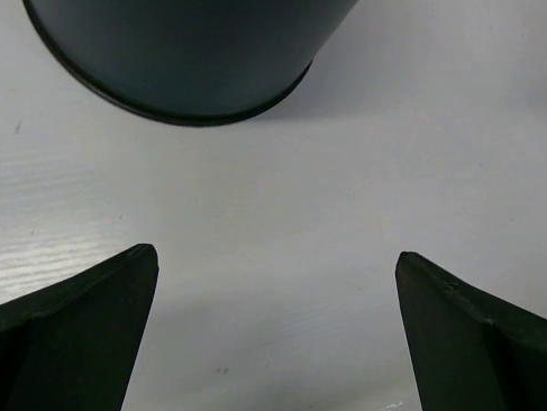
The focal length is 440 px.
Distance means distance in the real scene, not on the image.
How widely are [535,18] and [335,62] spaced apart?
0.286 m

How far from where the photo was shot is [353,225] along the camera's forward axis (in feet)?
1.182

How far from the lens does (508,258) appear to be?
408 millimetres

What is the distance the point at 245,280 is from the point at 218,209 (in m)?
0.055

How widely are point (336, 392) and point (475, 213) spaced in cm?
21.1

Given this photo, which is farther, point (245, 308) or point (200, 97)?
point (245, 308)

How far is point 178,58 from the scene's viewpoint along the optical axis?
0.249 metres

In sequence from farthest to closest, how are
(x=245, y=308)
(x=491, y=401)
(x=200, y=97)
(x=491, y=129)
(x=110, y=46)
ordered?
(x=491, y=129) > (x=245, y=308) > (x=200, y=97) > (x=110, y=46) > (x=491, y=401)

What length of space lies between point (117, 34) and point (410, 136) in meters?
0.264

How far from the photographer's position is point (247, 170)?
339 millimetres

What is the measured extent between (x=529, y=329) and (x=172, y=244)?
259mm

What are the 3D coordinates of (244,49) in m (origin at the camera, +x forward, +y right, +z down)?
(0.245, -0.016, -0.086)

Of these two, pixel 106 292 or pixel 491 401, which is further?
pixel 106 292

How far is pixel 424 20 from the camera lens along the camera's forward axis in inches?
17.10

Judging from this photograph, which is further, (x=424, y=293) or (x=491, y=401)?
(x=424, y=293)

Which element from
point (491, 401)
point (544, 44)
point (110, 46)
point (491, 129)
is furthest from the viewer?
point (544, 44)

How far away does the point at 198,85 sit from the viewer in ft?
0.917

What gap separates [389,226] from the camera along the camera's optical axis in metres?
0.371

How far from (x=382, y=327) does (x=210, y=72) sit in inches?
9.17

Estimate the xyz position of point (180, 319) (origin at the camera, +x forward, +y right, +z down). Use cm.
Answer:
(30.1, -6.3, 7.7)

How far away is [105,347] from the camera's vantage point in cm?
11.3

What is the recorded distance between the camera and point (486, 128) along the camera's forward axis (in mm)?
433

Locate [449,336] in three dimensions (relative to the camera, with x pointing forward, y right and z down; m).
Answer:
(0.096, 0.039, 0.029)
